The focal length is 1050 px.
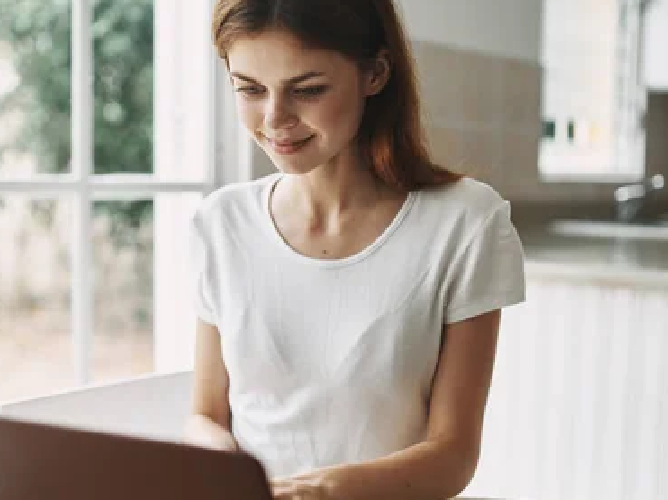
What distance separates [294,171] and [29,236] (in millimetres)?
871

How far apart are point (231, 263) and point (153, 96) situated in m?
0.90

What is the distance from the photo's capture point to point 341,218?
1205mm

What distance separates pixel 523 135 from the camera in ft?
9.22

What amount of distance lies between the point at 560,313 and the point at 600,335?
9 centimetres

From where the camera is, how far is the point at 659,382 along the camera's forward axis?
6.47 feet

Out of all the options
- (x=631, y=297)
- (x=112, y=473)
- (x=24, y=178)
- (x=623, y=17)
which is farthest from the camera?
(x=623, y=17)

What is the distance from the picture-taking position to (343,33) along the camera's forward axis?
1.04 m

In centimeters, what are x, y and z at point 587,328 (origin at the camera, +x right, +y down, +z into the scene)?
(50, 15, 205)

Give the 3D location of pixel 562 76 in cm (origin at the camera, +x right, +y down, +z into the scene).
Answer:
(67, -51, 307)

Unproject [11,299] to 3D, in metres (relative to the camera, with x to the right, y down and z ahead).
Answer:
(-0.60, 0.09, 1.93)

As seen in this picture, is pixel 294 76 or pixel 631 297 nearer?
pixel 294 76

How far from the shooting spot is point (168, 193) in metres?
1.98

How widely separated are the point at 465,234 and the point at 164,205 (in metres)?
0.98

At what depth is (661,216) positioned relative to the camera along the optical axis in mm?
3766

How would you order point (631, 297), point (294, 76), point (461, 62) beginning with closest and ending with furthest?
point (294, 76), point (631, 297), point (461, 62)

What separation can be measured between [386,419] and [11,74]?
983 millimetres

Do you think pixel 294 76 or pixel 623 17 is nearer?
pixel 294 76

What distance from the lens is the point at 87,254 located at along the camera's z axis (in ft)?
5.83

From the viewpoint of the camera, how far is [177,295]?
2.07 metres

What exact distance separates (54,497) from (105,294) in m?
1.32

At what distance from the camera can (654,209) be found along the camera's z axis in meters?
3.76

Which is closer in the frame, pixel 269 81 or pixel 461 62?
pixel 269 81
